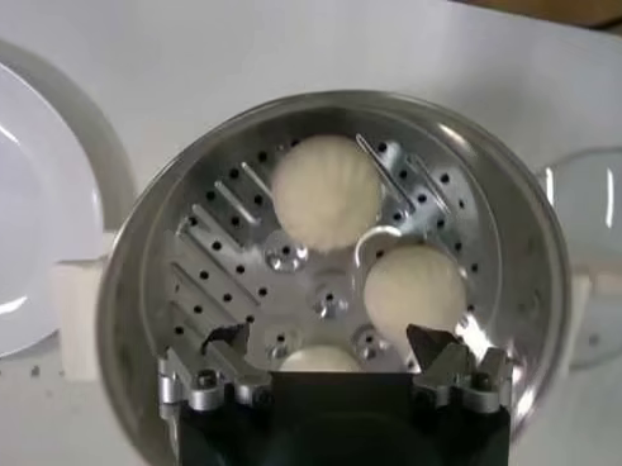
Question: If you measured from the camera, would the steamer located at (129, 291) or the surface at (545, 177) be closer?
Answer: steamer located at (129, 291)

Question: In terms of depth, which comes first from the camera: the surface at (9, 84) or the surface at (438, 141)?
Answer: surface at (438, 141)

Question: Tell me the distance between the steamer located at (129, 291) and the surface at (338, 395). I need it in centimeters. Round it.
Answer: 19

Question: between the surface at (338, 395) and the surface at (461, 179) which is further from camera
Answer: surface at (461, 179)

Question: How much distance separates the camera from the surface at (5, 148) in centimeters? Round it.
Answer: 40

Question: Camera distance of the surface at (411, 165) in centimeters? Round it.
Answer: 31

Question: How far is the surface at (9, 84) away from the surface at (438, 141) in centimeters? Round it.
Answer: 38

